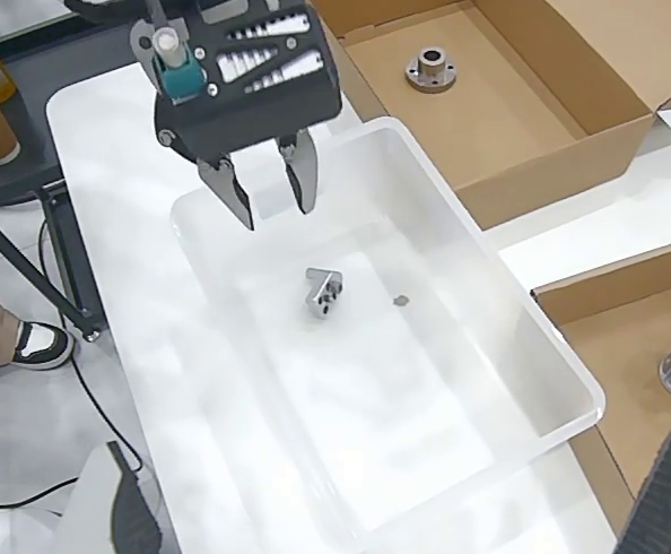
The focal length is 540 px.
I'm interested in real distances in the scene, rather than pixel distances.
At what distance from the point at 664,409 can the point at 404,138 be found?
0.309 meters

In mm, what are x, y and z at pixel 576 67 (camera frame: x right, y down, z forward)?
(244, -214, 563)

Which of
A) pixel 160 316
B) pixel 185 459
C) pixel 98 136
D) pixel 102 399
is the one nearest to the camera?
pixel 185 459

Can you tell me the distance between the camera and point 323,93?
0.235m

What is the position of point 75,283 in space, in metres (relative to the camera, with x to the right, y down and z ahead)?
(-0.531, 0.025, 1.196)

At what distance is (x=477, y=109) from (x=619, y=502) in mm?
427

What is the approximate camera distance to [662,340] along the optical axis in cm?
43.3

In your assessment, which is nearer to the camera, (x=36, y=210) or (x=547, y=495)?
(x=547, y=495)

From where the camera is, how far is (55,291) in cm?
108.9

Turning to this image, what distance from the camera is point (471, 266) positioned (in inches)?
17.30

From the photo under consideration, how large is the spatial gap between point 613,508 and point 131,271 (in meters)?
0.454

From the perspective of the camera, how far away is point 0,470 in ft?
3.545

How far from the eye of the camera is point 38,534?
693 millimetres

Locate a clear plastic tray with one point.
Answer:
(500, 273)

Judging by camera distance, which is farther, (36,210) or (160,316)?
(36,210)

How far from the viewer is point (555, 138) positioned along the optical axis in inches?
22.45

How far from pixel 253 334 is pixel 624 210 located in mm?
373

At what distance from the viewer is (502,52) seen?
64.7cm
